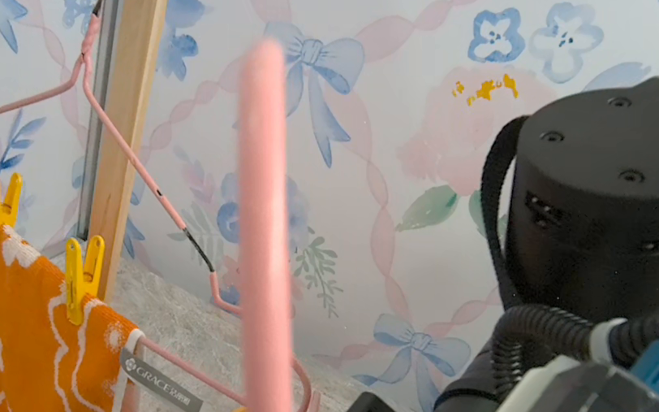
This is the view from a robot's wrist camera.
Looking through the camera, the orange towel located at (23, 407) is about 0.388 metres away.
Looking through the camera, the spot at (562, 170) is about 0.161 metres away.
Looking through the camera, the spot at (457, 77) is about 0.731 metres away.
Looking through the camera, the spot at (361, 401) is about 0.172 metres away.
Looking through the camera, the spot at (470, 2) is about 0.709 metres away.
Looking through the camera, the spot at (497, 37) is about 0.710 metres away.
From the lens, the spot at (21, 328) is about 0.372 metres away.
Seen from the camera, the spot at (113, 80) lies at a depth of 0.400 metres.
